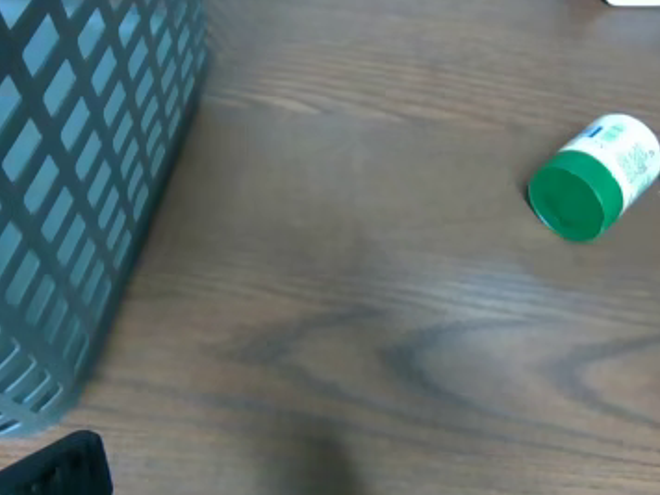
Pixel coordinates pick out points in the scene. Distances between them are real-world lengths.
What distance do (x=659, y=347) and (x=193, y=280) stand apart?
0.335 meters

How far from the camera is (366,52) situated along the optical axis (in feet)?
1.835

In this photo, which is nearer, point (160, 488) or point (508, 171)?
point (160, 488)

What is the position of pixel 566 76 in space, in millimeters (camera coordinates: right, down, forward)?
(222, -160, 547)

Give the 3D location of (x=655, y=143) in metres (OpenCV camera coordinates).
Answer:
(0.244, -0.078, 0.429)

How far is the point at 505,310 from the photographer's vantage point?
42.3 cm

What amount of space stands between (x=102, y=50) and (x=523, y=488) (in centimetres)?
34.2

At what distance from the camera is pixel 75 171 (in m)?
0.307

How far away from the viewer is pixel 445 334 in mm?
414

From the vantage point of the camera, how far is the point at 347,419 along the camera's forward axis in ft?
1.263

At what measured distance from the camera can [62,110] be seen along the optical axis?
28.0 cm

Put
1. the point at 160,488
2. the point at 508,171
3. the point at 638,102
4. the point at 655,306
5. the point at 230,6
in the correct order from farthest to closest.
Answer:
the point at 230,6 > the point at 638,102 > the point at 508,171 > the point at 655,306 > the point at 160,488

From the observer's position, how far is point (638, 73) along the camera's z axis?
55.1 cm

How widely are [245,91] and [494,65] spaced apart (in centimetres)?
22.9

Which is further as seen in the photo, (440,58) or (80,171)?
(440,58)

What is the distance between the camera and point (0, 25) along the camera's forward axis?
22.4 cm

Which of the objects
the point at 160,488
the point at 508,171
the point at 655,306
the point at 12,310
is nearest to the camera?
the point at 12,310

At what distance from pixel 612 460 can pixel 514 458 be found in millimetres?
65

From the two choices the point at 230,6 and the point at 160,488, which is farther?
the point at 230,6

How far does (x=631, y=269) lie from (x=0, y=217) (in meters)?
0.408

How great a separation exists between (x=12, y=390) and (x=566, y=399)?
1.066 feet

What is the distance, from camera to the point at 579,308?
423 millimetres

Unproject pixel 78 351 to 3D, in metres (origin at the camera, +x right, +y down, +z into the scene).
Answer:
(-0.142, 0.060, 0.358)
